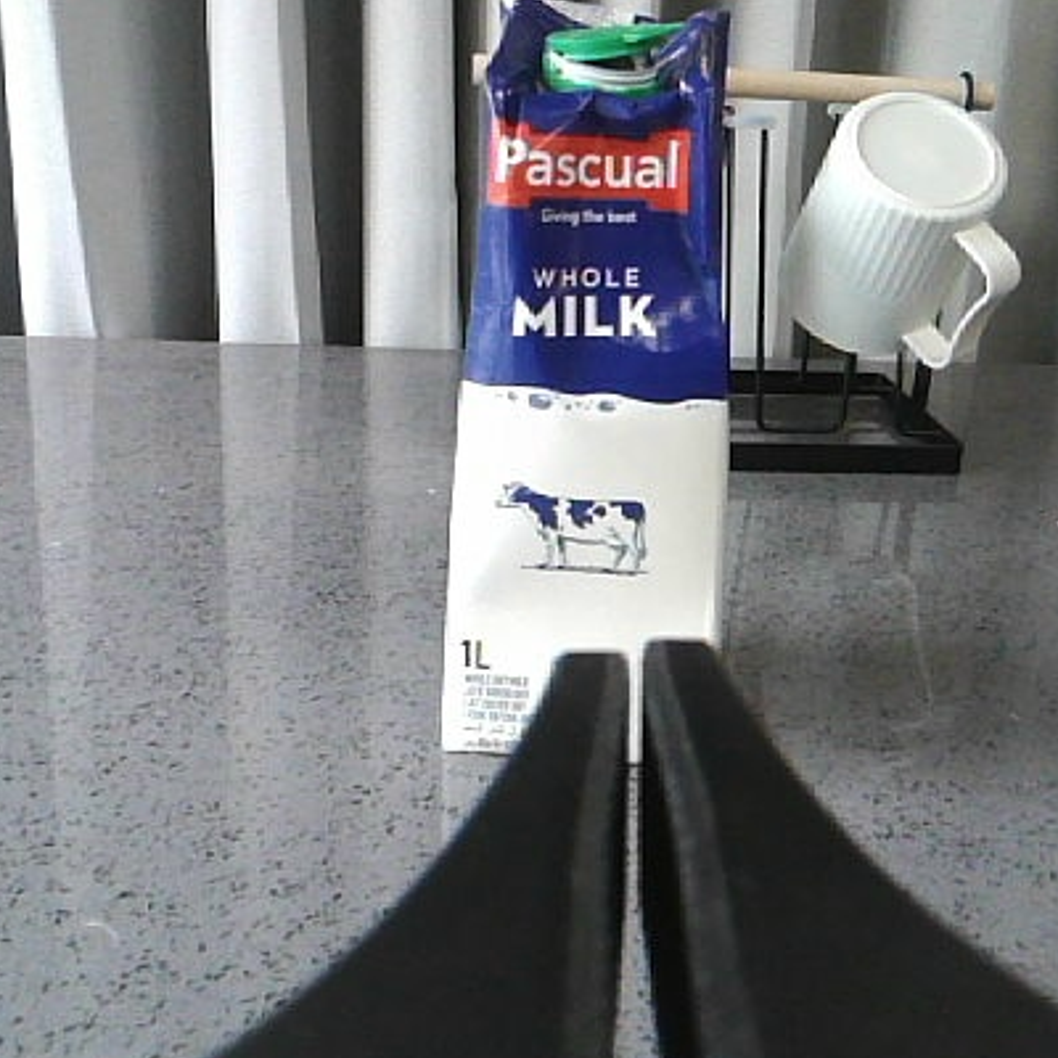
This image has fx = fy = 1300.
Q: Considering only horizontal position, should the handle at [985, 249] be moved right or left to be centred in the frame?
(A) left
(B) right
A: A
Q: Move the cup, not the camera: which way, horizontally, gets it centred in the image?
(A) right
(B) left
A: B
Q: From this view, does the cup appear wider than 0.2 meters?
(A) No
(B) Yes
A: A
